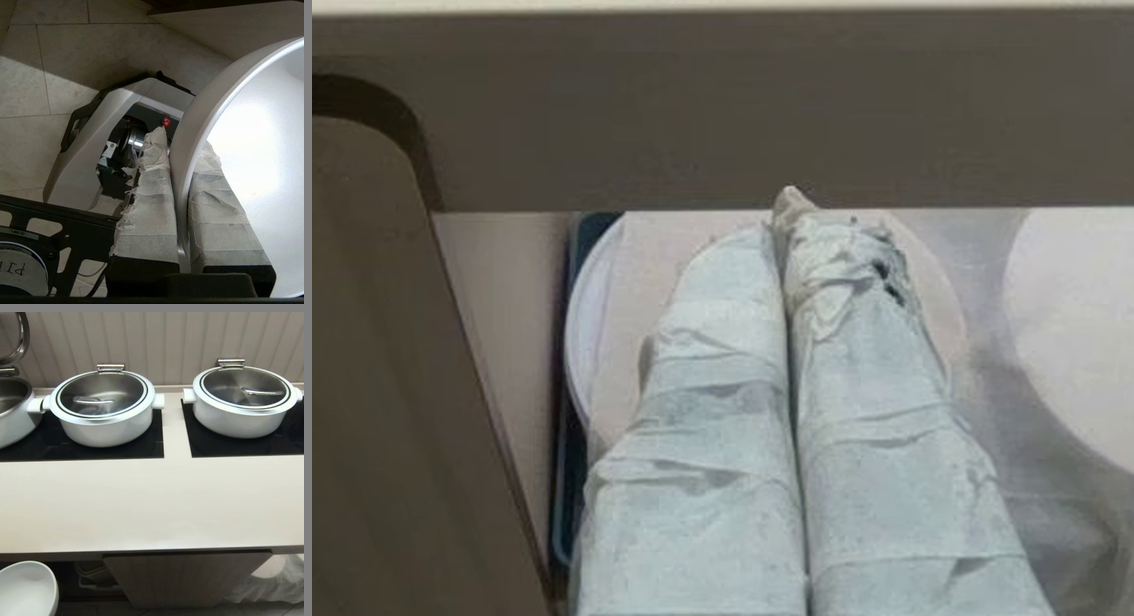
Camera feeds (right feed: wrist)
In this picture, how far from the camera is the spot at pixel 315,26 (mm)?
Answer: 319
Tell me the distance between the camera and the spot at pixel 542,287. (Unit: mm)
Answer: 677
Which is the more distant of the spot at pixel 381,552 and the spot at pixel 1047,310?
Answer: spot at pixel 1047,310
Need depth of the spot at pixel 461,12 from the camera. (Unit: mm)
Answer: 317
Say how far the spot at pixel 381,552 is from the spot at pixel 461,12. (Unit: mm)
Answer: 386
closer to camera: the spot at pixel 531,489 or the spot at pixel 1040,185?
Answer: spot at pixel 1040,185
How far is the spot at pixel 315,26 to the spot at pixel 531,489 (mm)?
Answer: 349
What distance is there between the spot at pixel 1040,185 and the spot at pixel 1047,310 (mm)?
Answer: 367
